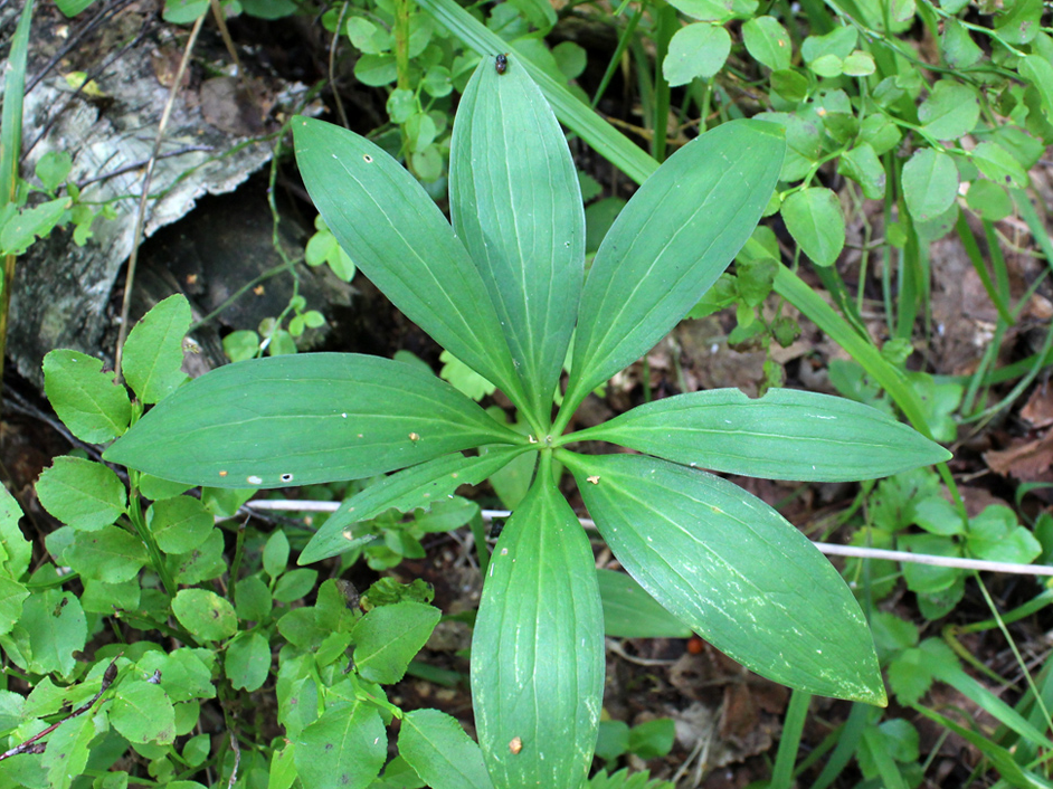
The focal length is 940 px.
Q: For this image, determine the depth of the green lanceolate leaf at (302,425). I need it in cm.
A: 22.1
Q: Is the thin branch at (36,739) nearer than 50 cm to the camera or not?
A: yes
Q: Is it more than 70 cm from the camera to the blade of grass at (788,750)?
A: no
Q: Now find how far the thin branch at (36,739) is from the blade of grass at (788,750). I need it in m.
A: 0.238
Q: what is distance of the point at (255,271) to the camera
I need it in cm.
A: 35.2
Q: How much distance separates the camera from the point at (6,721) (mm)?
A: 226
